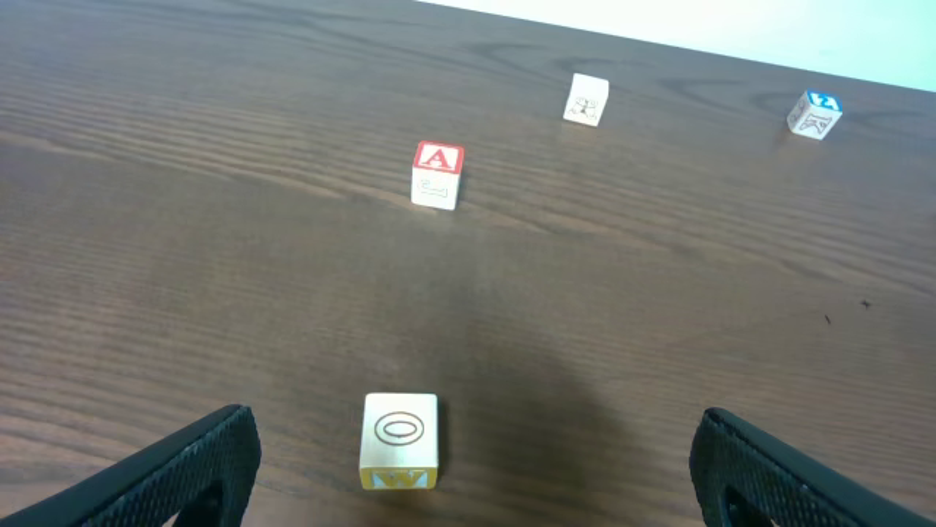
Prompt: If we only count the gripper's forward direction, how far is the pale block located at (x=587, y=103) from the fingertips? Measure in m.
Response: 0.344 meters

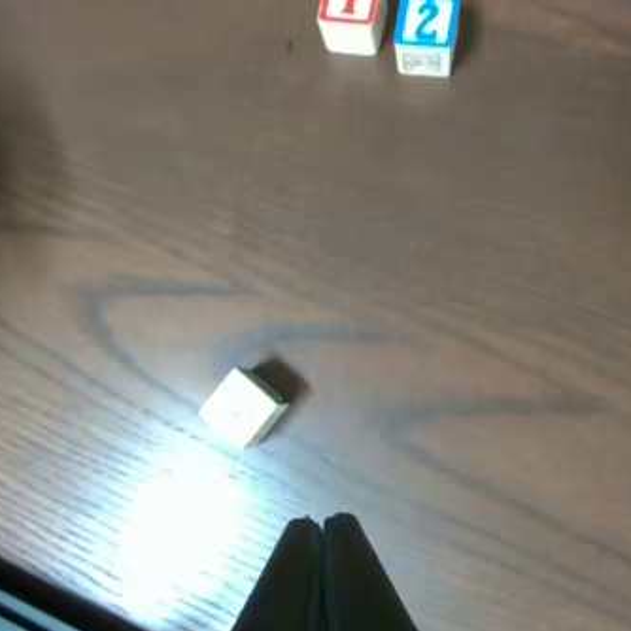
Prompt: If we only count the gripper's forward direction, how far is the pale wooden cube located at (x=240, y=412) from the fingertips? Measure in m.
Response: 0.196 meters

